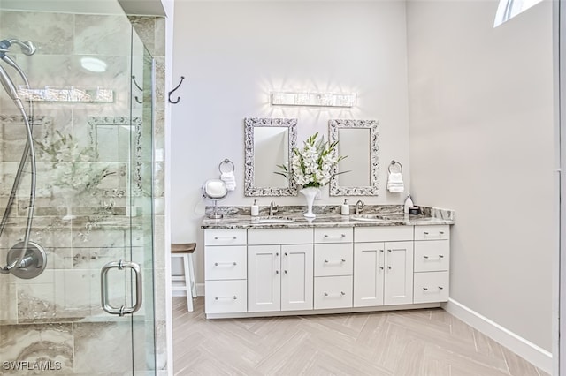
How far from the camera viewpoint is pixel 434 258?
288 cm

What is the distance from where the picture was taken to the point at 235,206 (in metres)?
3.36

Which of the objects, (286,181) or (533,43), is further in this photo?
(286,181)

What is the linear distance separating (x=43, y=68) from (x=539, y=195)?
10.1ft

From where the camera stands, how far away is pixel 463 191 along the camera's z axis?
2.71 meters

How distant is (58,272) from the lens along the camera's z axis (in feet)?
5.22

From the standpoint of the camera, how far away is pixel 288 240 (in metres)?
2.76

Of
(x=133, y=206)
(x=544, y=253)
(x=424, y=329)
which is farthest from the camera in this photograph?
(x=424, y=329)

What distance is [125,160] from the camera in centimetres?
164

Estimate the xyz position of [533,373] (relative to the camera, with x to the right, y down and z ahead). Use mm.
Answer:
(1642, 1219, 1951)

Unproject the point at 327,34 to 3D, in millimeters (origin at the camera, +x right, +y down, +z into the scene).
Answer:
(525, -1803, 3500)

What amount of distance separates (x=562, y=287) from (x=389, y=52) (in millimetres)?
3235

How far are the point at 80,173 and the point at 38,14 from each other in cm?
83

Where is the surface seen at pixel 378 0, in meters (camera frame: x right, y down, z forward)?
(1.13, -2.24, 3.54)

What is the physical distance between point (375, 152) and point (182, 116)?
2265 millimetres

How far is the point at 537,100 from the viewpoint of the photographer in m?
2.03

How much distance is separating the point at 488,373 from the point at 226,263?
6.79 ft

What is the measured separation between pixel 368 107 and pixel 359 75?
39 cm

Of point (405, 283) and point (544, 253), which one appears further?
point (405, 283)

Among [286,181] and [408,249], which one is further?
[286,181]

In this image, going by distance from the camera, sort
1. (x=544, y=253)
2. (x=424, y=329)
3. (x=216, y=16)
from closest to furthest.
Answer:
(x=544, y=253) < (x=424, y=329) < (x=216, y=16)

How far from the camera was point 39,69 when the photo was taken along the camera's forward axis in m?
1.53

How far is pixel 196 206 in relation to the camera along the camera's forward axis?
3342 millimetres
